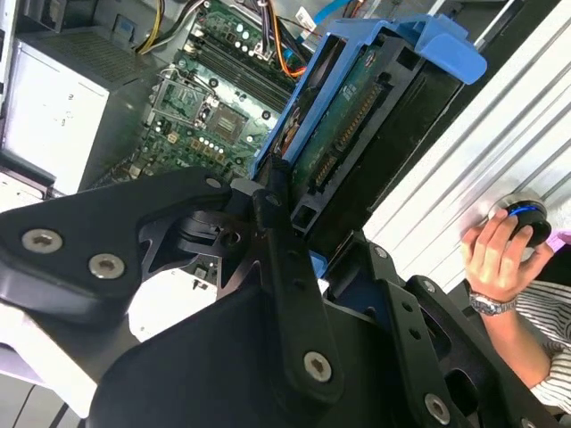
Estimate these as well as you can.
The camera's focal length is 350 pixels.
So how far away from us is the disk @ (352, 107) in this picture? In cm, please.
11.9 centimetres

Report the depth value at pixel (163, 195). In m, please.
0.096 metres

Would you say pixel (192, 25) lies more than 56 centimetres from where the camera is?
no

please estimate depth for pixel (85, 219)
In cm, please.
7.6 centimetres

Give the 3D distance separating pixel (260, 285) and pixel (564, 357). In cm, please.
82.8 centimetres

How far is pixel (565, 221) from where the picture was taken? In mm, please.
522 millimetres

